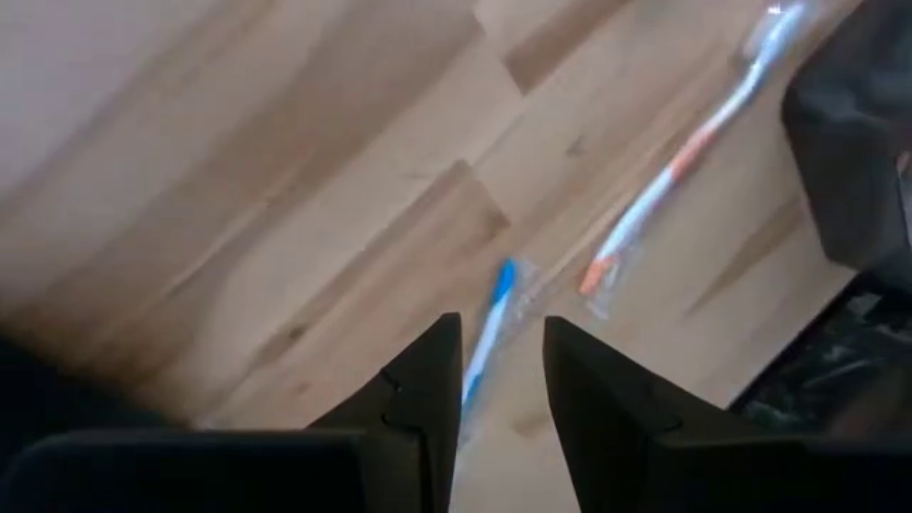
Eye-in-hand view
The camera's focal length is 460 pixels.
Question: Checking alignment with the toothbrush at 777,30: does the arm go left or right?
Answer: Right

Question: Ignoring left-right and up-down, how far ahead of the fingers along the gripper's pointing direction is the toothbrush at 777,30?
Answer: 193 millimetres

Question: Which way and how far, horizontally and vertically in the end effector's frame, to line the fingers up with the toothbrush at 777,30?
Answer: 171 millimetres right, 90 millimetres up

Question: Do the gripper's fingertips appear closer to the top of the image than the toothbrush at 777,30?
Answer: No

